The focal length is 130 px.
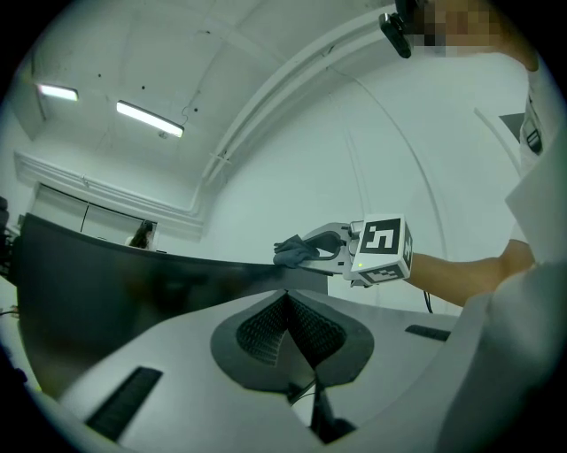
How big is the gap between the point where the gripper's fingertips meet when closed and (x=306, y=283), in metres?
0.221

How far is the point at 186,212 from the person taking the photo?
234.5 centimetres

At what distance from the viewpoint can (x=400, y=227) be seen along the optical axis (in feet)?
0.442

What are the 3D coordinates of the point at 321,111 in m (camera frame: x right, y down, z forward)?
(0.355, -1.131, 1.056)

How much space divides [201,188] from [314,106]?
261.1 cm

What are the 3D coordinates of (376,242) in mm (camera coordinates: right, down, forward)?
(119, 23, 152)

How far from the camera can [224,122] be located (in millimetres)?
1867

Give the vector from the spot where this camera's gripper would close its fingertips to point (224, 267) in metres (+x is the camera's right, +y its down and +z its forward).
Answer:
(-0.096, 0.008, 0.070)

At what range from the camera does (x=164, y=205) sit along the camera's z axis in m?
2.048

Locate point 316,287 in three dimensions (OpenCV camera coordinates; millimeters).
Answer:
(85, 166, 334)

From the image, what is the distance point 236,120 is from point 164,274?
1938 millimetres

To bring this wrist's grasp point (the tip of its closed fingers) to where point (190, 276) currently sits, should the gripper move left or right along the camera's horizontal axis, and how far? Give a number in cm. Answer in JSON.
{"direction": "left", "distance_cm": 12.9}

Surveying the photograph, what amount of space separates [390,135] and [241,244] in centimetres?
156.0

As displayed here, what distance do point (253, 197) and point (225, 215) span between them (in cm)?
84.9

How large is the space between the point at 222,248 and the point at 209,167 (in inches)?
62.49

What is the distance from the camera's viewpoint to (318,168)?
901mm

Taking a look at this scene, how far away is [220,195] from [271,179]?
6.064ft

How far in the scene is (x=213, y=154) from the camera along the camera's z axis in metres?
1.897

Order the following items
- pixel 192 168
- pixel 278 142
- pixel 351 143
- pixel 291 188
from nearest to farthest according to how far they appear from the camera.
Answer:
pixel 351 143
pixel 291 188
pixel 278 142
pixel 192 168

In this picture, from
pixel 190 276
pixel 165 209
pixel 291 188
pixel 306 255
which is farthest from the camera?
pixel 165 209

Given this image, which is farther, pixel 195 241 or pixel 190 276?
pixel 195 241

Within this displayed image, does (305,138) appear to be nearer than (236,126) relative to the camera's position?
Yes

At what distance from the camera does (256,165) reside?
1.725 m

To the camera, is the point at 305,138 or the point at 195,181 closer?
the point at 305,138

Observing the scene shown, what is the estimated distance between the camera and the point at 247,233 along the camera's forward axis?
1.394 metres

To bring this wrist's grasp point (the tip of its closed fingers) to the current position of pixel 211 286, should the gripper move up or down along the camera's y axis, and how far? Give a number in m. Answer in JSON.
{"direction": "down", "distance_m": 0.030}

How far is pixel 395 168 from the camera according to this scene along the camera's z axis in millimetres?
511
